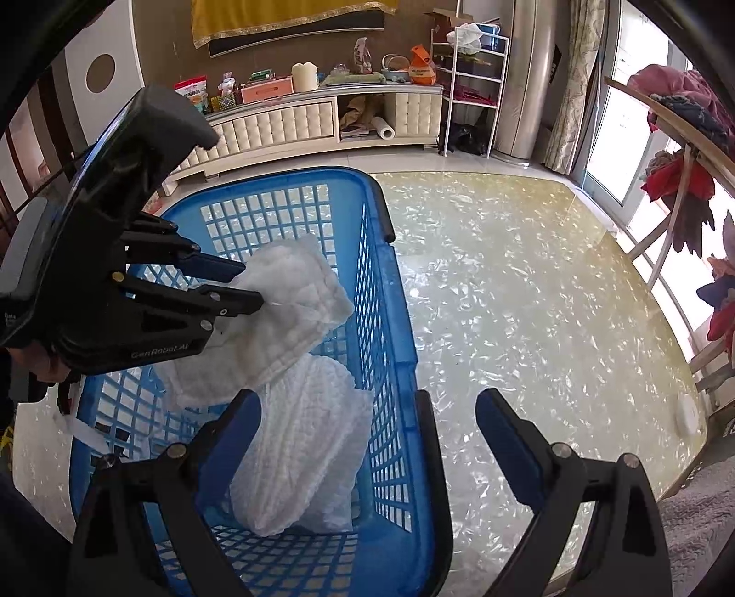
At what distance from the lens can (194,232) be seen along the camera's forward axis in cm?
19.3

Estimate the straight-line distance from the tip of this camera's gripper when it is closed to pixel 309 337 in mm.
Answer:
64

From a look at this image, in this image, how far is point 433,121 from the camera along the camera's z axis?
1.284m

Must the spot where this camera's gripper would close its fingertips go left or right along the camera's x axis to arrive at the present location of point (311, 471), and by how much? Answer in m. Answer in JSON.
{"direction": "left", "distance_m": 0.032}

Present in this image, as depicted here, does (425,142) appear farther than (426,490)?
Yes

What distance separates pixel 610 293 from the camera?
0.924 feet

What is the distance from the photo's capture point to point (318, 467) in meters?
0.133

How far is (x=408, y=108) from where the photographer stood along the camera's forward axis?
121.3 cm

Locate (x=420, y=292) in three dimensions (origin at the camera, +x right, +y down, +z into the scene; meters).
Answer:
(0.052, -0.020, 0.285)

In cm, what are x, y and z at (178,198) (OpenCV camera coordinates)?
(-111.1, -66.4, 125.5)

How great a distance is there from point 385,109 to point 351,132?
28.1 cm

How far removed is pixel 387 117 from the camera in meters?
1.364

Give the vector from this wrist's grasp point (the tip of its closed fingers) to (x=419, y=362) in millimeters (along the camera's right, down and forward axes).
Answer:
(42, 6, 111)

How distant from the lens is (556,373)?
0.739ft

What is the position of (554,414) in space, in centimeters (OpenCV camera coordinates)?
(16.6, 9.2, 20.2)

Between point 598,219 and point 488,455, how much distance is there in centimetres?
49.0

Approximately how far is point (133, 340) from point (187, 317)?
36 millimetres

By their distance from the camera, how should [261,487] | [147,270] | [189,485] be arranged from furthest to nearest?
[147,270] > [261,487] > [189,485]

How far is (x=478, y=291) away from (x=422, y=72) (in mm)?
1432

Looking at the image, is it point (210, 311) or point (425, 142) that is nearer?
point (210, 311)

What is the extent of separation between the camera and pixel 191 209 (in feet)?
0.597

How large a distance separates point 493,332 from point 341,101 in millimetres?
1596

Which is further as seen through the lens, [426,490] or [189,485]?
[426,490]

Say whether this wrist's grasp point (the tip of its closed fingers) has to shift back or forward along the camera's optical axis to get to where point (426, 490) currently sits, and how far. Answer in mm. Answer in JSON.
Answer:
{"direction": "back", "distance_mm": 55}

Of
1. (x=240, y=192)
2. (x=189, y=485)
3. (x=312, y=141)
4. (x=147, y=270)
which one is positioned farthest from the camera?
(x=312, y=141)

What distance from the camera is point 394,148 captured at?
1.450 meters

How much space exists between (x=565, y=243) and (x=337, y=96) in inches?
56.50
